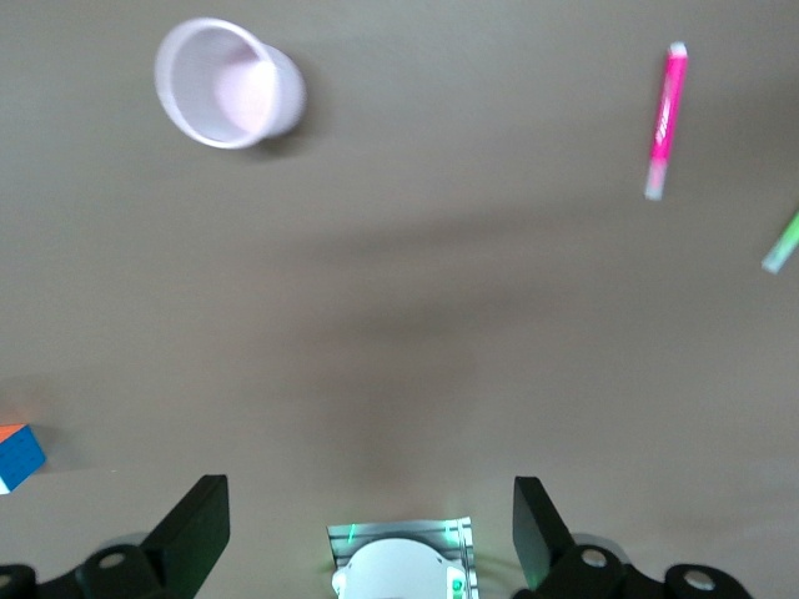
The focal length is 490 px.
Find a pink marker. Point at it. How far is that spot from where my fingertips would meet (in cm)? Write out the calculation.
Where the fingertips would meet: at (373, 487), depth ~ 16.4 cm
Pink marker: at (667, 121), depth ~ 44.1 cm
Ahead = object depth - fingertip depth = 44.1 - 16.4 = 27.7 cm
Right of the fingertips ~ 25.3 cm
Down from the fingertips ~ -23.1 cm
Distance = sqrt(ahead**2 + right**2 + down**2) = sqrt(27.7**2 + 25.3**2 + (-23.1)**2) = 44.1 cm
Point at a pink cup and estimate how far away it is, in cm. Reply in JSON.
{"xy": [229, 86], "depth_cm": 44.3}
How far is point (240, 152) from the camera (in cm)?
47.2
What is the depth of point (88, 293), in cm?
53.6
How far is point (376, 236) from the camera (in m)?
0.499
